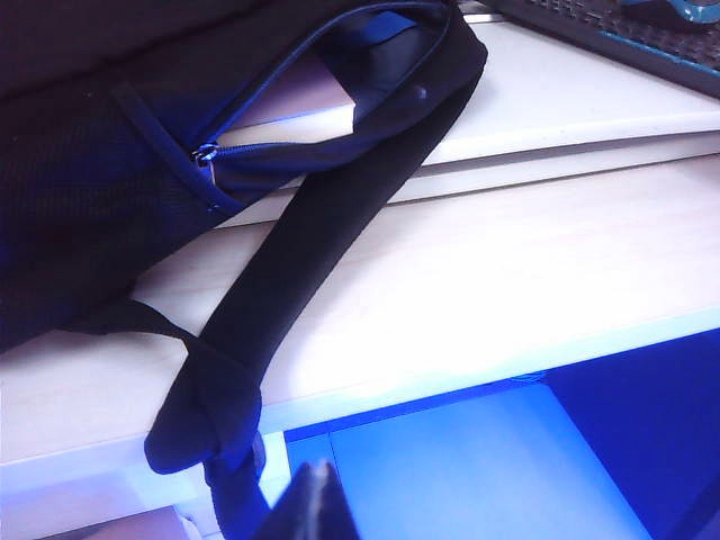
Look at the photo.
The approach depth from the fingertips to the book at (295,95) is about 26.8 centimeters.
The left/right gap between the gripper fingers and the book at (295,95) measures 4.0 centimeters left.
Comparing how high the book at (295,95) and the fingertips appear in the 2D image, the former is higher.
